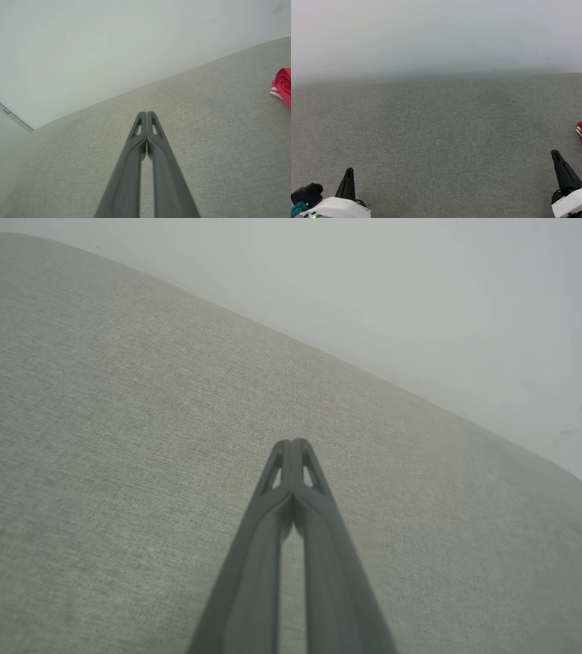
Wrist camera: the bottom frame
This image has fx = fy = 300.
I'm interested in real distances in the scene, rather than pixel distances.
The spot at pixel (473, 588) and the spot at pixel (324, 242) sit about 53.7 cm from each other.
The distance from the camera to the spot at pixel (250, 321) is 42.2 cm.
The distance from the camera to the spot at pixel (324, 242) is 49.5 cm.
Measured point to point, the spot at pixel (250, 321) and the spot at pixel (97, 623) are 38.0 cm apart.
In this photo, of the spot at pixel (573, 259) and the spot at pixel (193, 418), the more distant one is the spot at pixel (573, 259).
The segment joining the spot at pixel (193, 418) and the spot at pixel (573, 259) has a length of 69.0 cm.
